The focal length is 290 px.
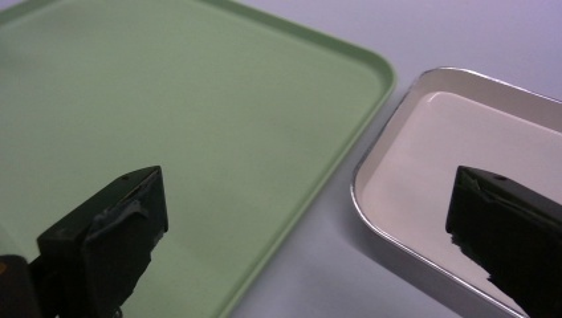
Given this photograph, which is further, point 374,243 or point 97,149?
point 97,149

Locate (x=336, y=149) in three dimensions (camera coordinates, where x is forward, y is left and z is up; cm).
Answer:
(19.4, -3.8, 0.7)

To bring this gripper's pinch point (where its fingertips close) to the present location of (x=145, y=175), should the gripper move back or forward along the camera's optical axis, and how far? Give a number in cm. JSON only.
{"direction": "back", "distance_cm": 3.2}

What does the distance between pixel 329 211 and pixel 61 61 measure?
0.280 metres

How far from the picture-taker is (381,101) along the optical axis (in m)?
0.206

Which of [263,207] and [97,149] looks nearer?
[263,207]

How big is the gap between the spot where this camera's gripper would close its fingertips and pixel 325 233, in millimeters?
64

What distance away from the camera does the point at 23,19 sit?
304 mm

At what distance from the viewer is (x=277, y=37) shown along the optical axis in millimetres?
268

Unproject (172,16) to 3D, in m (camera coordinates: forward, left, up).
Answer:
(0.301, 0.112, 0.151)

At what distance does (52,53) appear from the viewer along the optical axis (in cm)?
27.3

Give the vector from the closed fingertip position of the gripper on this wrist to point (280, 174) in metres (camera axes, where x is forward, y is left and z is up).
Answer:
(0.073, 0.009, -0.001)

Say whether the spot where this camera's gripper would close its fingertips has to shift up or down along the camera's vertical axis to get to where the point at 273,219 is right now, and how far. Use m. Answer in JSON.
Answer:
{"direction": "down", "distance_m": 0.027}

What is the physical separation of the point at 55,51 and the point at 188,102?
0.165 m

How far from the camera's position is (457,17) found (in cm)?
28.1

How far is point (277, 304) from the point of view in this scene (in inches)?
5.70

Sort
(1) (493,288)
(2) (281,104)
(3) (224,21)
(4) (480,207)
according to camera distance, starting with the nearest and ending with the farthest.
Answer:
(4) (480,207)
(1) (493,288)
(2) (281,104)
(3) (224,21)

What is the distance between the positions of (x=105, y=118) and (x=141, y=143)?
0.147 feet

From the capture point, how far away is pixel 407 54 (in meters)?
0.252

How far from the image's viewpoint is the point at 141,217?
2.93 inches

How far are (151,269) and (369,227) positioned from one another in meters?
0.118

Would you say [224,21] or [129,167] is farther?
[224,21]

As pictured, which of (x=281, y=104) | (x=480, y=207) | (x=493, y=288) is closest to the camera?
(x=480, y=207)

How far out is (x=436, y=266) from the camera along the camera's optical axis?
135mm

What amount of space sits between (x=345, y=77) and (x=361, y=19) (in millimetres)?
96

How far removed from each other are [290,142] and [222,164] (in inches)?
1.94

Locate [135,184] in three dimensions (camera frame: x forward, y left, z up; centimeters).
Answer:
(7.5, 3.8, -0.7)
